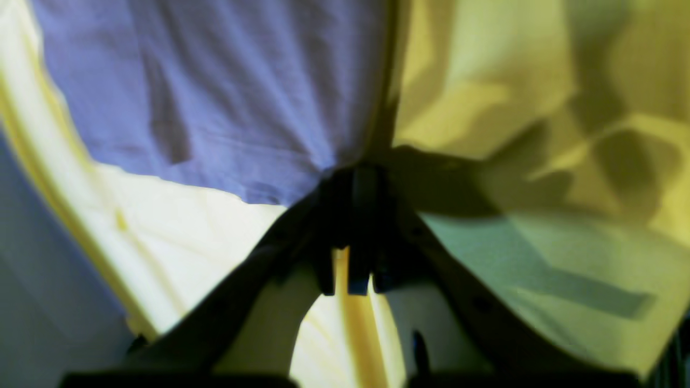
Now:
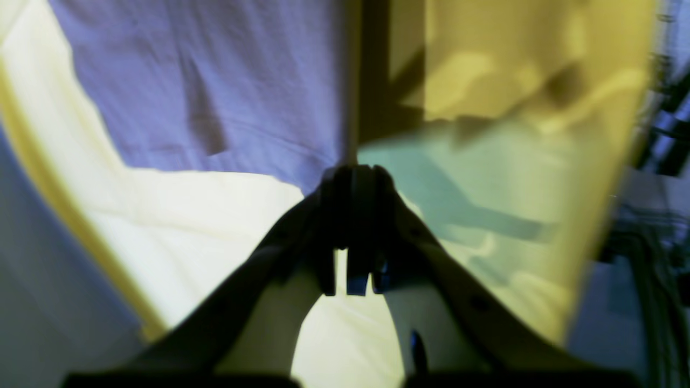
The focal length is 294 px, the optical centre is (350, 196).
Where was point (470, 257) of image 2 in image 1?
hidden
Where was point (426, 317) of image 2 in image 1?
on the gripper
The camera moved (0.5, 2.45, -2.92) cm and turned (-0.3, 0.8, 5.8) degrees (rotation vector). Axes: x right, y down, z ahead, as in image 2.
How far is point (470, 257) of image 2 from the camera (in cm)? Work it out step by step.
Match in image 1: hidden, so can't triangulate
Depth by eye ≈ 18.1 cm
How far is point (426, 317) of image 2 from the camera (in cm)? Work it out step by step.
Match in image 1: it moves with the camera, so can't triangulate
Depth by eye ≈ 7.2 cm
